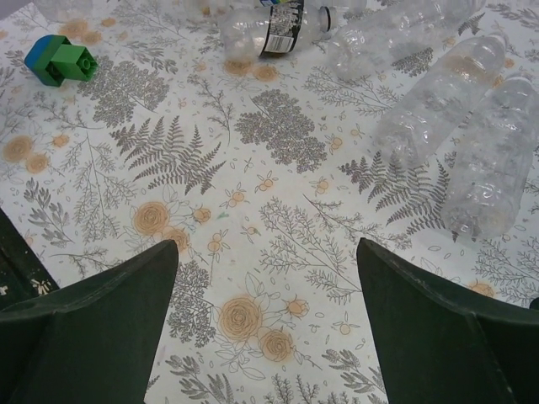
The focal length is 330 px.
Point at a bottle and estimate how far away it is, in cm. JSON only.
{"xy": [410, 132], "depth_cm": 32.4}
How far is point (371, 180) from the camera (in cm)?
36.3
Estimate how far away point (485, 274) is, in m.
0.313
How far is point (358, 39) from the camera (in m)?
0.374
